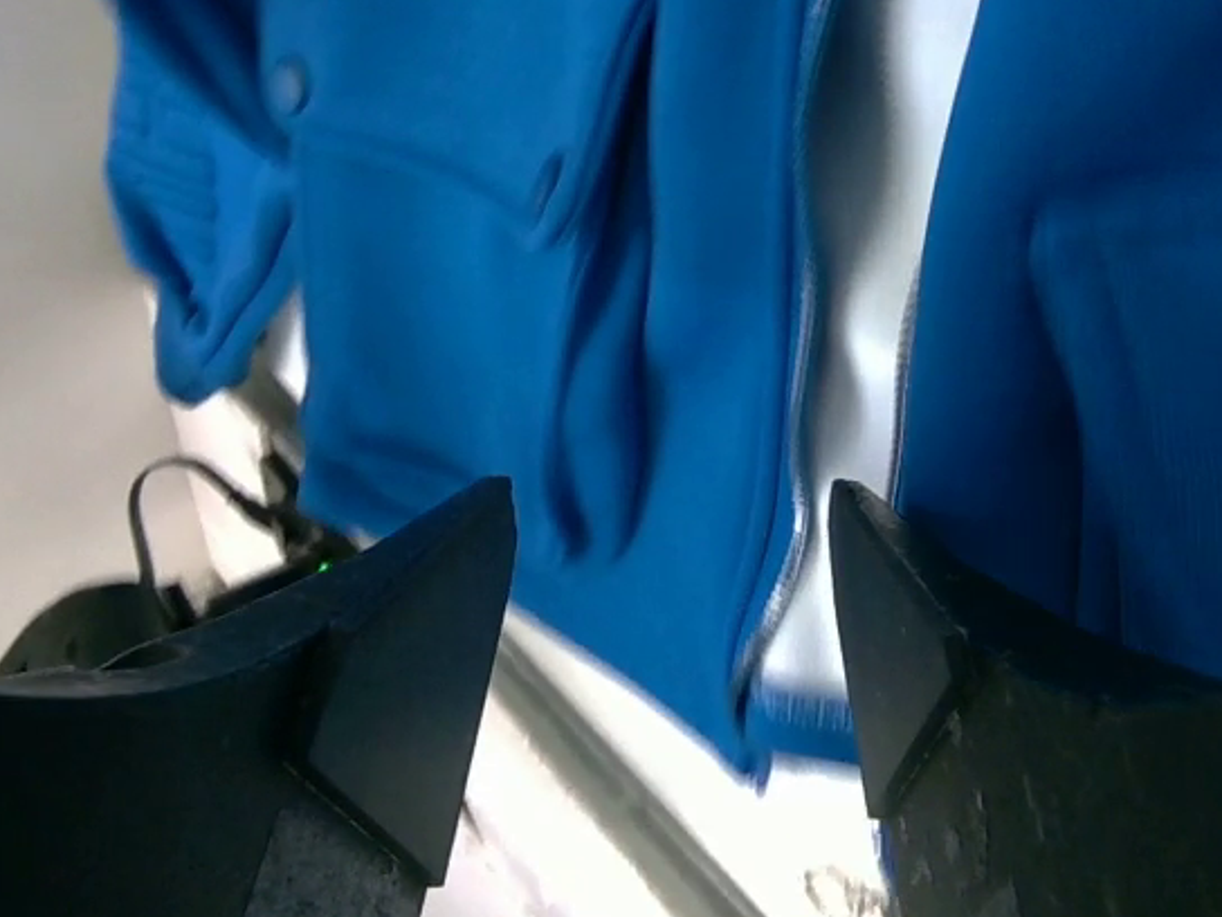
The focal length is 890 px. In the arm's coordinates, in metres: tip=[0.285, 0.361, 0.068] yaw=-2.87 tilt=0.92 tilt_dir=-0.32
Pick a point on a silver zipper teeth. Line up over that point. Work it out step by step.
Silver zipper teeth: at (764, 630)
Going straight down, the gripper lands at: (857, 414)
Offset right in the image ≈ -0.018 m
Offset up in the image ≈ -0.062 m
Image right, in the arm's axes = (cos(yaw), sin(yaw)) = (cos(-2.87), sin(-2.87)) = (-0.963, -0.268)
Image up, in the arm's axes = (-sin(yaw), cos(yaw)) = (0.268, -0.963)
Move = offset right · image right + offset up · image up = -0.018 · (-0.963, -0.268) + (-0.062) · (0.268, -0.963) = (0.001, 0.065) m
Target = tip + move = (0.285, 0.361) + (0.001, 0.065) = (0.286, 0.426) m
Distance to move = √(0.001² + 0.065²) = 0.065 m
Lined up to begin with (within 0.02 m)? 0.065 ≥ 0.02, so no
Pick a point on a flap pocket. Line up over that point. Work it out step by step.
Flap pocket: at (461, 43)
Going straight down, the gripper lands at: (857, 414)
Offset right in the image ≈ -0.113 m
Offset up in the image ≈ 0.069 m
Image right, in the arm's axes = (cos(yaw), sin(yaw)) = (cos(-2.87), sin(-2.87)) = (-0.963, -0.268)
Image up, in the arm's axes = (-sin(yaw), cos(yaw)) = (0.268, -0.963)
Move = offset right · image right + offset up · image up = -0.113 · (-0.963, -0.268) + 0.069 · (0.268, -0.963) = (0.127, -0.036) m
Target = tip + move = (0.285, 0.361) + (0.127, -0.036) = (0.412, 0.325) m
Distance to move = √(0.127² + (-0.036)²) = 0.132 m
Lined up to begin with (within 0.02 m)? 0.132 ≥ 0.02, so no
